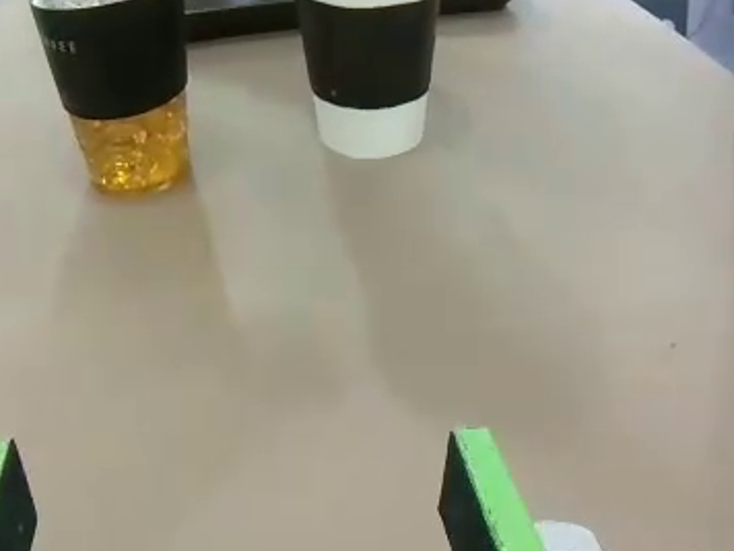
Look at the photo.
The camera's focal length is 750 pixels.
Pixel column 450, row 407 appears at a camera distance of 0.27 metres.
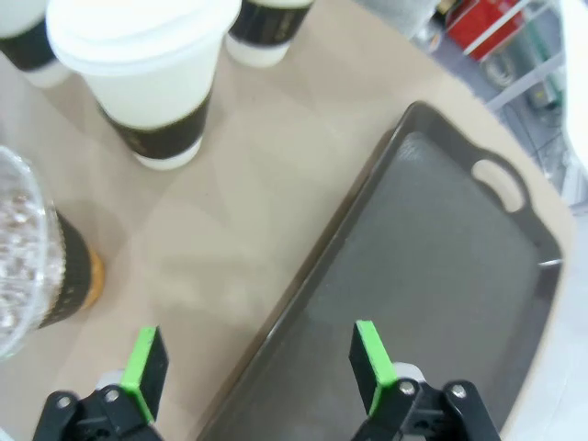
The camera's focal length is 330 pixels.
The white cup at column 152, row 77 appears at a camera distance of 0.12 metres.
